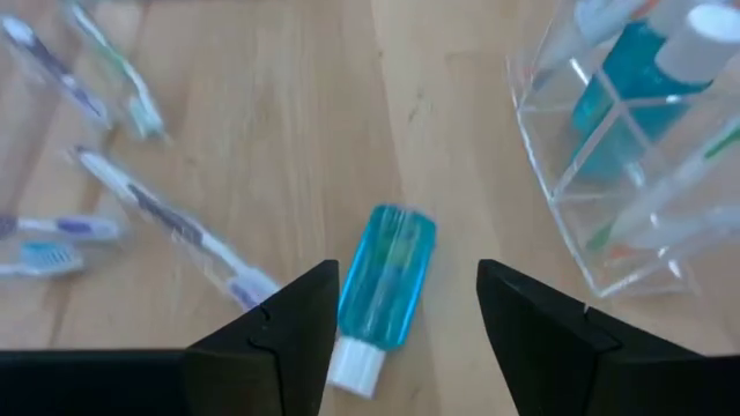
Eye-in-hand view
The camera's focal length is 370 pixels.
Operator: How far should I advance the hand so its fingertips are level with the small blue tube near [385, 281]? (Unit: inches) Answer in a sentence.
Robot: The axial distance from the jaws to the small blue tube near [385, 281] is 2.3 in.
